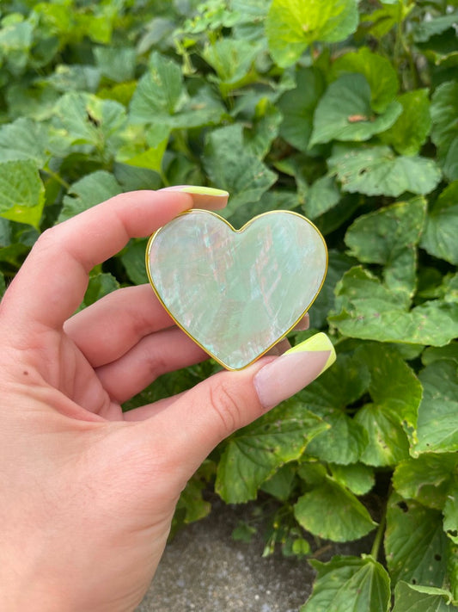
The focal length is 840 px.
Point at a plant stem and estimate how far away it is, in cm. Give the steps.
Position in the image: (379, 536)
Endpoints: (374, 558), (386, 508)
Apparent size = √((386 − 374)² + (558 − 508)²) = 51 px
Physical size ≈ 3.0 cm
Distance from the camera = focal length × physical size / apparent size = 840 × 3.0 / 51 = 49.4 cm
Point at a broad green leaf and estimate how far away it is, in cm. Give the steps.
Position in the image: (383, 171)
Endpoints: (328, 165), (440, 178)
Apparent size = √((440 − 328)² + (178 − 165)²) = 113 px
Physical size ≈ 7.1 cm
Distance from the camera = focal length × physical size / apparent size = 840 × 7.1 / 113 = 52.8 cm
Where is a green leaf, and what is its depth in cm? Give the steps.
Position in the image: (334, 413)
Endpoints: (335, 462), (340, 355)
Apparent size = √((340 − 335)² + (462 − 355)²) = 107 px
Physical size ≈ 6.4 cm
Distance from the camera = focal length × physical size / apparent size = 840 × 6.4 / 107 = 50.2 cm
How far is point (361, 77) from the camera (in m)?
0.566
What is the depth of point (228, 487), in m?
0.474
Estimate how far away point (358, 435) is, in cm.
48.4
